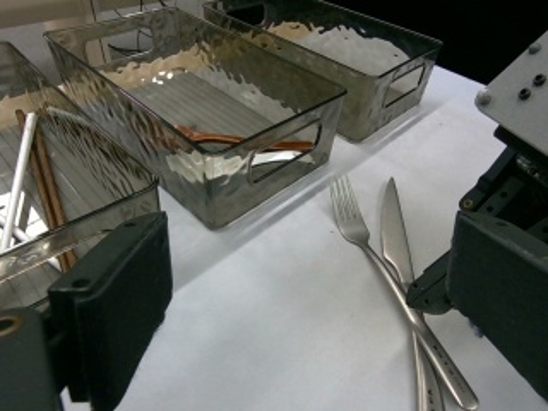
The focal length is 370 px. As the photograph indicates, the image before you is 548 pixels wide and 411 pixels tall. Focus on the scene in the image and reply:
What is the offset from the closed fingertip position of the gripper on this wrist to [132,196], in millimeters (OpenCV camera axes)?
(-91, -13, 97)

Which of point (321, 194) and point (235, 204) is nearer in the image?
point (235, 204)

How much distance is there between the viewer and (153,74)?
45.8 cm

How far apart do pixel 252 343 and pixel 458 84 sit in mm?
481

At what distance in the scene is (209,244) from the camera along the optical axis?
287 mm

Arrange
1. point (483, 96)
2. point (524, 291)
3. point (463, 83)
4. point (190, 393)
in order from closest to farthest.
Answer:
point (524, 291) < point (483, 96) < point (190, 393) < point (463, 83)

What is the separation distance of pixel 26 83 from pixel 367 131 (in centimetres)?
33.8

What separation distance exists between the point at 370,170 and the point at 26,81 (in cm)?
33.9

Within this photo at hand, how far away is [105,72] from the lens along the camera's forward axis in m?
0.421

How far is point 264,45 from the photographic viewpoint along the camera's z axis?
1.363ft

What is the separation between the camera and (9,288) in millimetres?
244

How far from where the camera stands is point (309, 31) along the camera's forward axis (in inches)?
21.61

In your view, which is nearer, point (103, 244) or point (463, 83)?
point (103, 244)

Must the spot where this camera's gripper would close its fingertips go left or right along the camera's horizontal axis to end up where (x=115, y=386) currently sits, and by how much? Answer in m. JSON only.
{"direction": "left", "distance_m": 0.042}

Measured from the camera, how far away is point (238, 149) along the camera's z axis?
25.4cm

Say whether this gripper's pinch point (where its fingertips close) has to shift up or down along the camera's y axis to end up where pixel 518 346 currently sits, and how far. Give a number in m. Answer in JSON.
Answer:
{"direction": "down", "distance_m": 0.020}

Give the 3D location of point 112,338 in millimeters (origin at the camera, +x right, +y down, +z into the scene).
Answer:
(-30, 25, 69)

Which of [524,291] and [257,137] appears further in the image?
[257,137]

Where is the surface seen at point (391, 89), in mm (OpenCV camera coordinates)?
(126, -123, 394)

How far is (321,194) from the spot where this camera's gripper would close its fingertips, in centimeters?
22.6

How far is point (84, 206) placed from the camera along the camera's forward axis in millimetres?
300

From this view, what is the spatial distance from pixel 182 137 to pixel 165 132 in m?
0.022

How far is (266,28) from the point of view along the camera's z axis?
0.569 m

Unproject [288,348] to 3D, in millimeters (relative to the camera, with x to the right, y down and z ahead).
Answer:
(9, 90, 233)

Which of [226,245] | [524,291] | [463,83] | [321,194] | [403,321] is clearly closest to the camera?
[524,291]

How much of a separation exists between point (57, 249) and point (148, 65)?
32.5 cm

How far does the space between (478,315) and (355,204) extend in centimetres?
25.1
